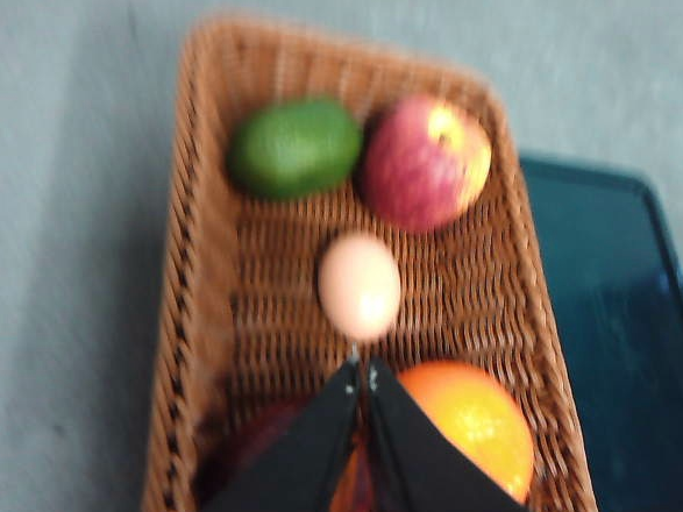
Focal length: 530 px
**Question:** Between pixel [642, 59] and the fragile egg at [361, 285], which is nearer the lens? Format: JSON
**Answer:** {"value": "fragile egg at [361, 285]"}

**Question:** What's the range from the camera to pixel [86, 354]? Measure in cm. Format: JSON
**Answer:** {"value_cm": 26.1}

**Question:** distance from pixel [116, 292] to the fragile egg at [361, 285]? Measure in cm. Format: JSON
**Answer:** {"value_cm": 12.4}

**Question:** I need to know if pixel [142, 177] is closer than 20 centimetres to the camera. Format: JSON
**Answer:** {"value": false}

